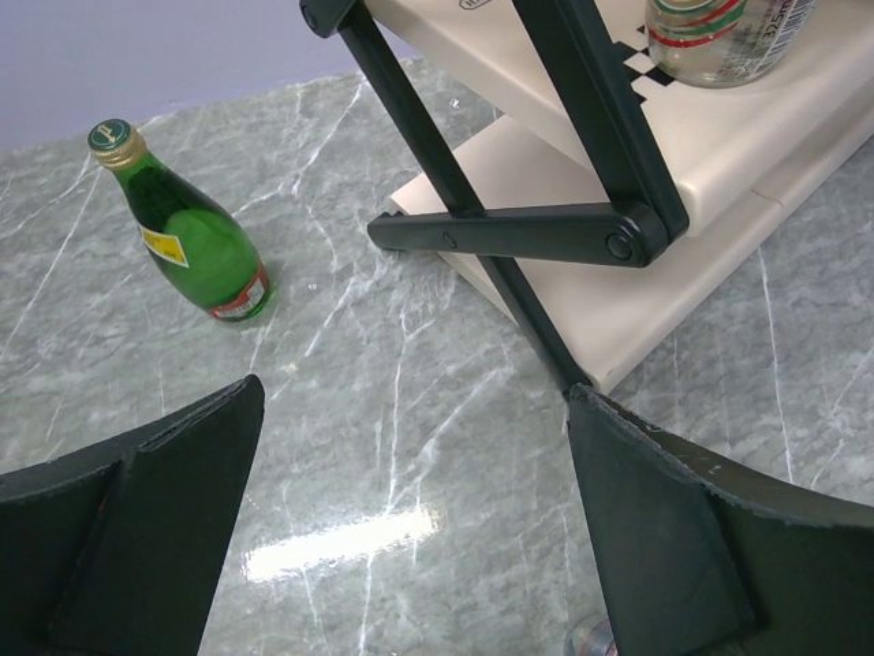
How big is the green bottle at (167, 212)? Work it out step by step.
True span ≈ 18.2 cm
Endpoints: (91, 129), (257, 312)
Apparent span = sqrt((257 - 91)^2 + (312 - 129)^2) = 247 px
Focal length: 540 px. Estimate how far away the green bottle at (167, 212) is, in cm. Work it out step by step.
Distance = focal length * true span / apparent span = 540 * 18.2 / 247 = 39.8 cm
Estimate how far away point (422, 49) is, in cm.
27.5
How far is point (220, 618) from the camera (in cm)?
35.8
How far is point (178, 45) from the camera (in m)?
0.539
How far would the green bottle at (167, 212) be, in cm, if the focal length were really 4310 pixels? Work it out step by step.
Distance = focal length * true span / apparent span = 4310 * 18.2 / 247 = 317.6 cm
